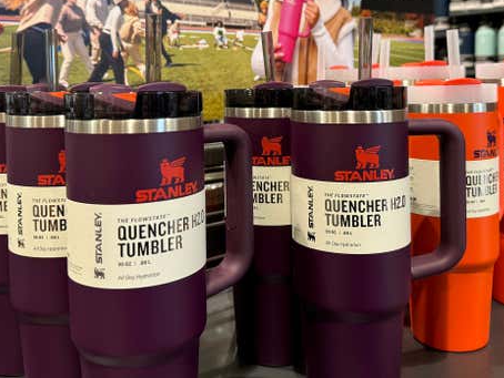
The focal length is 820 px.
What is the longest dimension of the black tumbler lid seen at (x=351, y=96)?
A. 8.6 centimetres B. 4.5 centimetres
A

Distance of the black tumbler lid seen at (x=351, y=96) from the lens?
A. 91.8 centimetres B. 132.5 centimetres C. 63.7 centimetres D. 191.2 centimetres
C

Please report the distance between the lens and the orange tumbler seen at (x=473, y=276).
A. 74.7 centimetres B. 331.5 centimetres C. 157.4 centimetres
A

